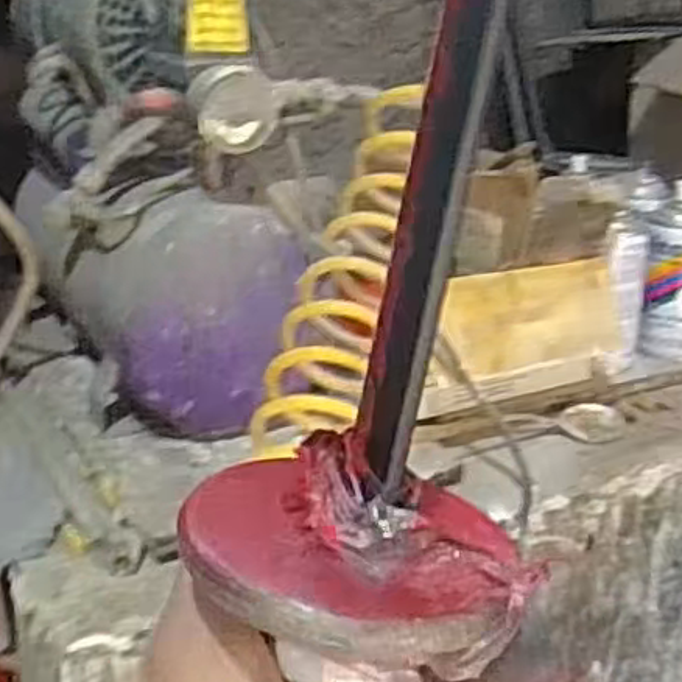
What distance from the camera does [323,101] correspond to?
667 millimetres

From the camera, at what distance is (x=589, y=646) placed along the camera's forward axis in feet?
2.327

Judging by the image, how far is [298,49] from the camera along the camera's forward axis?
4.402ft

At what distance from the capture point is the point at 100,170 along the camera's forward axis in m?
0.683

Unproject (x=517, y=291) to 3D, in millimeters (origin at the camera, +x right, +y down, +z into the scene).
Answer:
(132, -37, 714)

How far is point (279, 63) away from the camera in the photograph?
4.394ft

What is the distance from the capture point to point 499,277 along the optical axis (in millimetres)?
713

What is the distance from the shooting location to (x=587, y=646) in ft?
2.325

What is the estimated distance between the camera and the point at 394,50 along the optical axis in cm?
138.9

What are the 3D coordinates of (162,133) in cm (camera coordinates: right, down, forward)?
(-12.5, -14.7, 68.1)

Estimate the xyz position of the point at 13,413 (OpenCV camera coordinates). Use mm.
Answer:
(-239, 52, 726)

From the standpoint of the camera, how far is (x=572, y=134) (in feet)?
4.834
